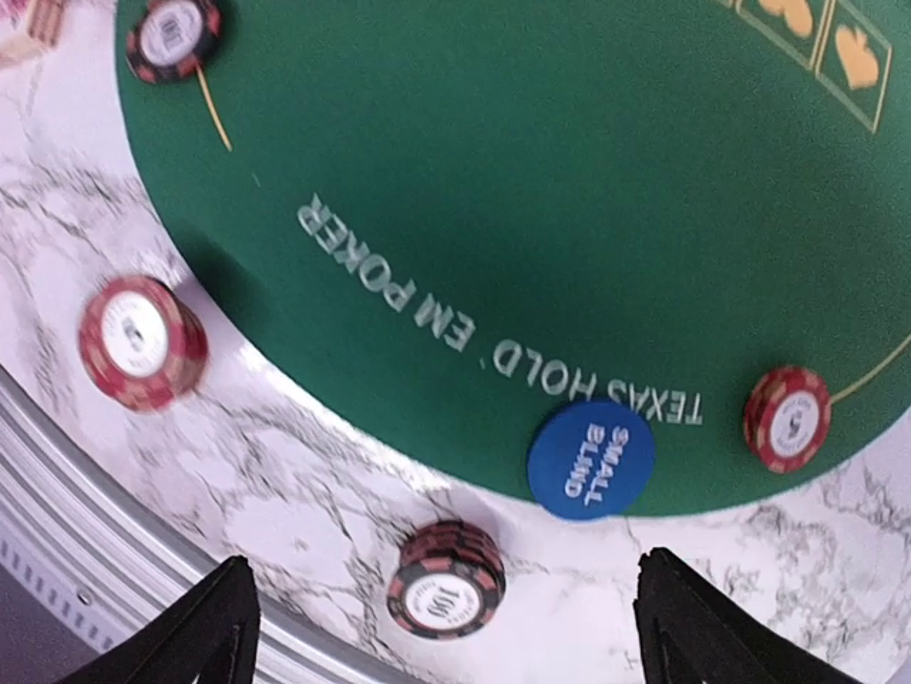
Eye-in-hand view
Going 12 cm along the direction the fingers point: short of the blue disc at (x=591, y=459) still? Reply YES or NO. NO
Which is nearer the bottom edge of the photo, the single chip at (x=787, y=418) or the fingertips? the fingertips
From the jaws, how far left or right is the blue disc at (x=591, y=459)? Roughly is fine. right: 5 cm
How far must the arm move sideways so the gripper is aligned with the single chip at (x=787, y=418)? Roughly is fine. right: 13 cm
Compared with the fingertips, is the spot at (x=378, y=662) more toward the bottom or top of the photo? bottom
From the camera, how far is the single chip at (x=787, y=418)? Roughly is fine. 16 cm
